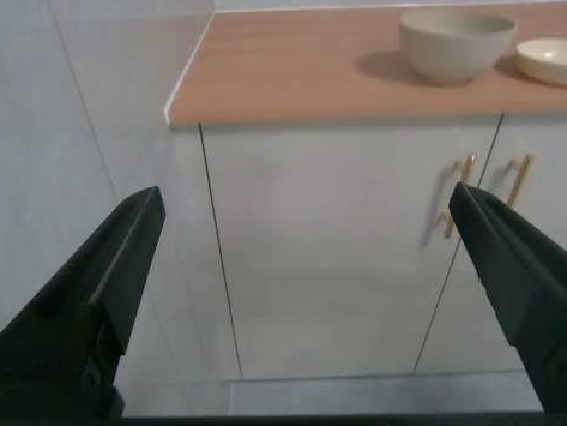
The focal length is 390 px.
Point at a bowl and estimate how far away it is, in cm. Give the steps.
Position in the image: (456, 42)
Opposite edges: (400, 44), (503, 53)
Apparent size = sqrt((503 - 400)**2 + (53 - 44)**2) = 103 px
Actual size ~ 11.9 cm
Distance from the camera = focal length * actual size / apparent size = 390 * 11.9 / 103 = 45.1 cm
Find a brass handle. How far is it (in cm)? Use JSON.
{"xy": [523, 163], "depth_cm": 51.6}
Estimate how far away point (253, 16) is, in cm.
84.6
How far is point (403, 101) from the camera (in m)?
0.46
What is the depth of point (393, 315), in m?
0.73
